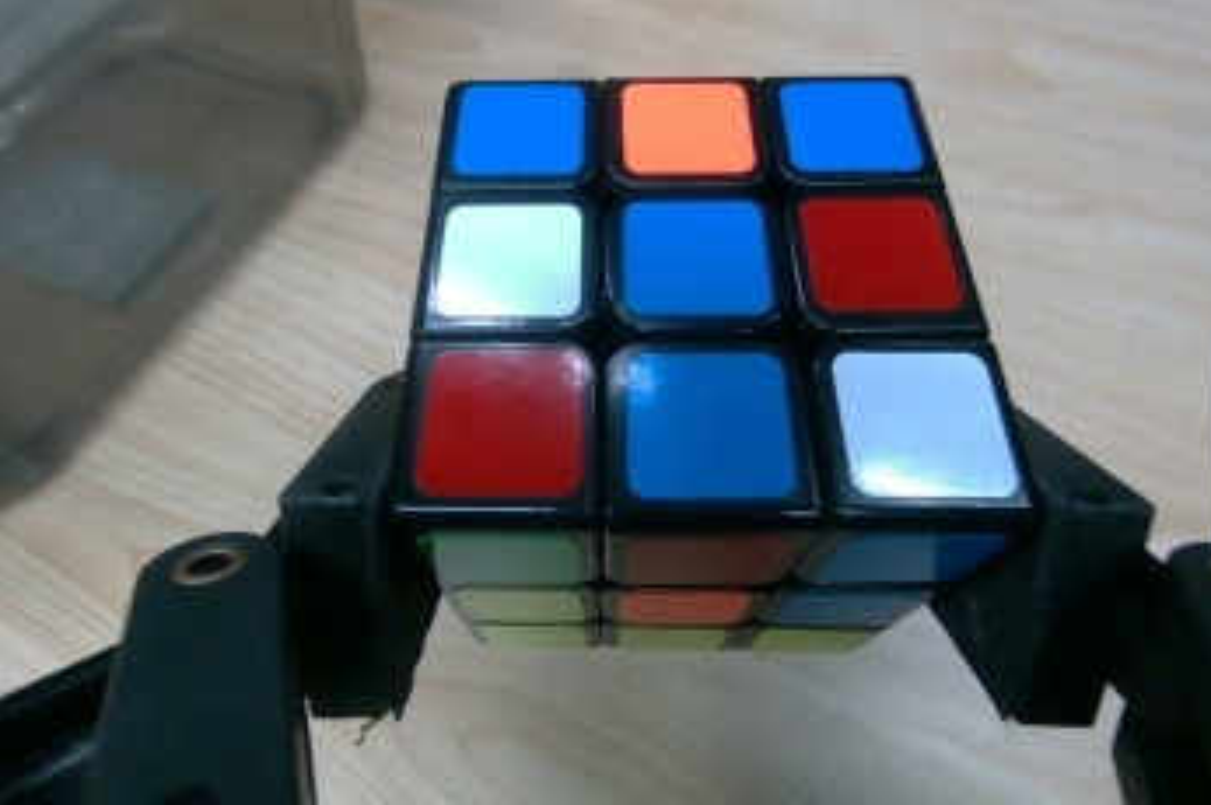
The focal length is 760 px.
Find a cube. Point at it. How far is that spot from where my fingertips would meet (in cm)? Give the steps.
Where the fingertips would meet: at (657, 428), depth ~ 11.2 cm
Cube: at (705, 316), depth ~ 7.8 cm
Ahead = object depth - fingertip depth = 7.8 - 11.2 = -3.4 cm
Right of the fingertips ~ 0.2 cm
Down from the fingertips ~ -1.3 cm
Total distance = sqrt(ahead**2 + right**2 + down**2) = sqrt((-3.4)**2 + 0.2**2 + (-1.3)**2) = 3.6 cm
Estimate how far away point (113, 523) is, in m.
0.196
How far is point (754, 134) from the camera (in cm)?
8.9
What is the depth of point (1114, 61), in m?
0.292
